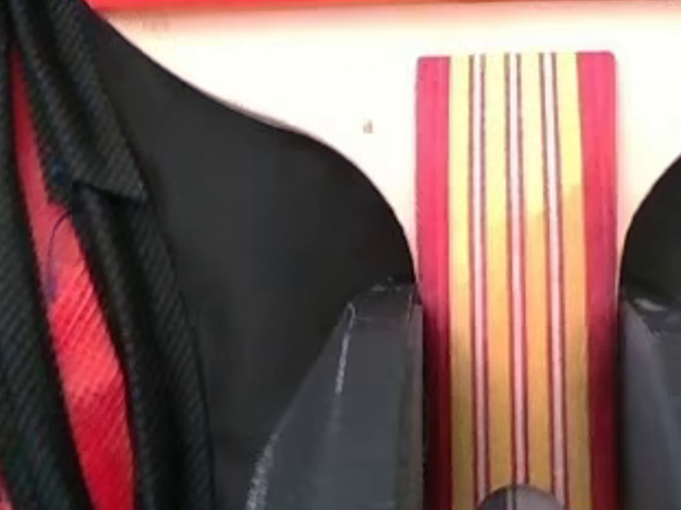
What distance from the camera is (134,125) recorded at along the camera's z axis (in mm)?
141

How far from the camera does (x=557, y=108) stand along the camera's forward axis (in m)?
0.105

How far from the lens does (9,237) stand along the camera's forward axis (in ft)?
0.451

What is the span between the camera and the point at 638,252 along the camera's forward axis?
12.3 centimetres

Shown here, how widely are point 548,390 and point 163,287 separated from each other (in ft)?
0.207

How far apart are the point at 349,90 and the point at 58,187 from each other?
0.053 meters

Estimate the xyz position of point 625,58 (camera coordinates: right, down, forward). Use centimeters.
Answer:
(3.6, -2.5, 10.6)

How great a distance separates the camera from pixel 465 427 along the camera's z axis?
4.11 inches

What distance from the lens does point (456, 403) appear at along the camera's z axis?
0.105 meters

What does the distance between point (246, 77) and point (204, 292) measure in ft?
0.123

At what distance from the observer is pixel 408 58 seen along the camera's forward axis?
0.110 metres

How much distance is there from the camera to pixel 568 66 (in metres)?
0.106

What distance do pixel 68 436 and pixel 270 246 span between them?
41 millimetres

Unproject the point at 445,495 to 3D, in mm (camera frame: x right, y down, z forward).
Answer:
(13, 30, 105)

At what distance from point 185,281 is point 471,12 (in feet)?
0.199

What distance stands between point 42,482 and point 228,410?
1.13 inches

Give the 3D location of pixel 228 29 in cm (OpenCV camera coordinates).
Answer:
(-1.4, -3.0, 11.6)

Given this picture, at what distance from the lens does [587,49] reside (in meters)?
0.106
